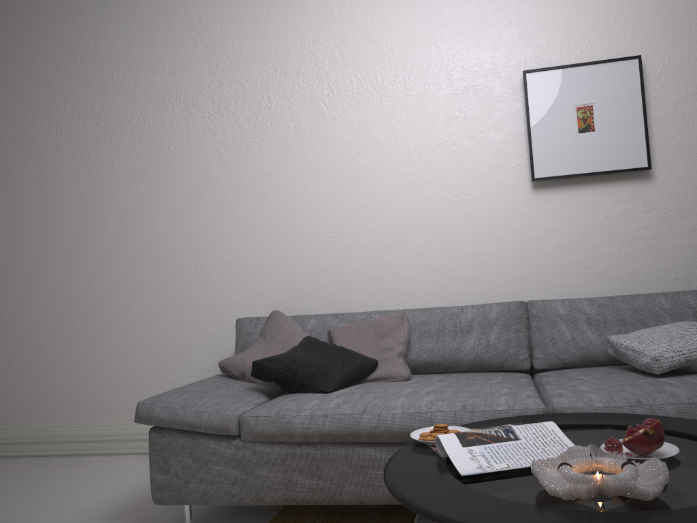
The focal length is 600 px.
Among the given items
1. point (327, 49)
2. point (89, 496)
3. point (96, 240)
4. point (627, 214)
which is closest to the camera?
point (89, 496)

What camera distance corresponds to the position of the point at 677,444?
1453 mm

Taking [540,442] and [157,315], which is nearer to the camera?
[540,442]

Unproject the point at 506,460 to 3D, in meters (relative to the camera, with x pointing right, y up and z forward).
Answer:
(0.30, -0.45, 1.37)

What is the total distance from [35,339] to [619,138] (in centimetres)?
353

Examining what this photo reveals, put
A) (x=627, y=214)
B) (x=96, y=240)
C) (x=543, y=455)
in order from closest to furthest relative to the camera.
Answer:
(x=543, y=455)
(x=627, y=214)
(x=96, y=240)

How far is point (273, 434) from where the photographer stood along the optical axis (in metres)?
2.16

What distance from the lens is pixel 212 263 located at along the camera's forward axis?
3476 millimetres

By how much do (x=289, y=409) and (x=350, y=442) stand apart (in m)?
0.26

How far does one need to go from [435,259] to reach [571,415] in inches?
60.9

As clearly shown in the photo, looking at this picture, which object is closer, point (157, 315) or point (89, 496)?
point (89, 496)

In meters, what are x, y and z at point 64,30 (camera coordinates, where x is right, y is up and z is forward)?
(-1.89, 1.42, 3.70)

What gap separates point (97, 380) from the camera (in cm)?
359

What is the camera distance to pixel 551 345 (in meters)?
2.76

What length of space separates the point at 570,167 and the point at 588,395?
138 centimetres

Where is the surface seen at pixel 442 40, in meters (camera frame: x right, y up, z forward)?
(0.38, 1.20, 3.26)

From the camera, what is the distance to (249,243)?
11.3 feet

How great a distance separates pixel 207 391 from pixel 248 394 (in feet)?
0.55

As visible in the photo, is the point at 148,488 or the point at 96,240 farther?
the point at 96,240

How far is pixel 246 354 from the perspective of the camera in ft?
9.26

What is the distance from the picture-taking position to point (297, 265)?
11.1 ft

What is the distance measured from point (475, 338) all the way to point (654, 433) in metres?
1.46

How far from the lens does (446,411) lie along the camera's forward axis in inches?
81.6
